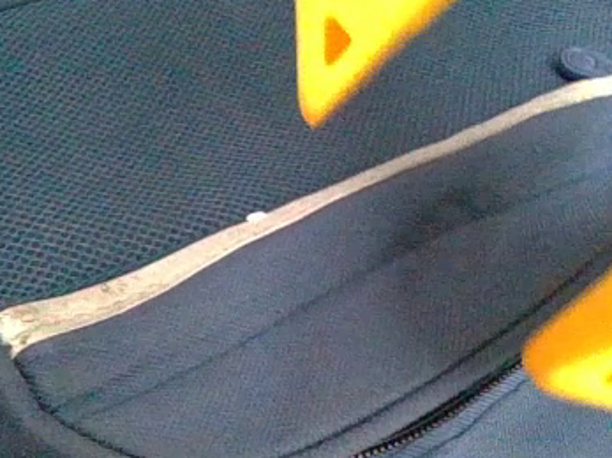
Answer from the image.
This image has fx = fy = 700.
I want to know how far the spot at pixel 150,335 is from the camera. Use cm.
14.0 centimetres
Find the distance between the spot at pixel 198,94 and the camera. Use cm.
18.2 centimetres
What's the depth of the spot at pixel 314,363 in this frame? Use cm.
14.7 centimetres
